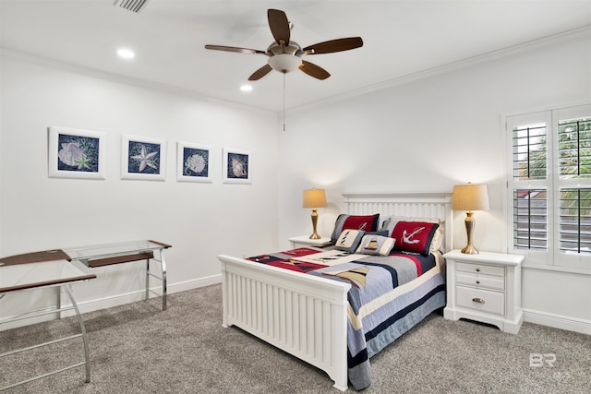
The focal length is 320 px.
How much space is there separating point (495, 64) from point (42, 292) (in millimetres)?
5188

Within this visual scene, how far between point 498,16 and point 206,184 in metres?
3.72

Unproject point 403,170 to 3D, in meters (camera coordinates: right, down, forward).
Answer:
(1.35, -0.34, 3.96)

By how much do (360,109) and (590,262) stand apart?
293cm

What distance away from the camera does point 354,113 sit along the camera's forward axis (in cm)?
445

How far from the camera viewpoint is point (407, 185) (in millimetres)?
3918

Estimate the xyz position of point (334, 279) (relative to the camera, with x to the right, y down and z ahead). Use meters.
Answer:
(0.29, 0.60, 2.32)

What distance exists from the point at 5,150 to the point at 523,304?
17.1 ft

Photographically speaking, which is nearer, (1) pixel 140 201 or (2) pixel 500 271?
(2) pixel 500 271

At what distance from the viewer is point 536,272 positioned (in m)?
3.02

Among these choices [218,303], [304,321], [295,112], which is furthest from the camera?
[295,112]

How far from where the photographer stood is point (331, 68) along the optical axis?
3594mm

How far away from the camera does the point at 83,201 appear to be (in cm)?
346

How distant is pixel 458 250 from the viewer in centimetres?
335

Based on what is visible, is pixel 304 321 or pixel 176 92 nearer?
pixel 304 321

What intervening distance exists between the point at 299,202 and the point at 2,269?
144 inches

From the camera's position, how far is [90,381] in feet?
7.10

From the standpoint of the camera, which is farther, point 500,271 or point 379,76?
point 379,76

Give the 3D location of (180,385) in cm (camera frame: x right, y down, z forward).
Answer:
(-77, 126, 211)

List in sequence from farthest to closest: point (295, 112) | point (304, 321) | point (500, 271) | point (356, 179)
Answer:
point (295, 112)
point (356, 179)
point (500, 271)
point (304, 321)

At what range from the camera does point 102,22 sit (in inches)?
103

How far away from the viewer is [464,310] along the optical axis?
306cm

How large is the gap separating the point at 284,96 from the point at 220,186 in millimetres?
1620
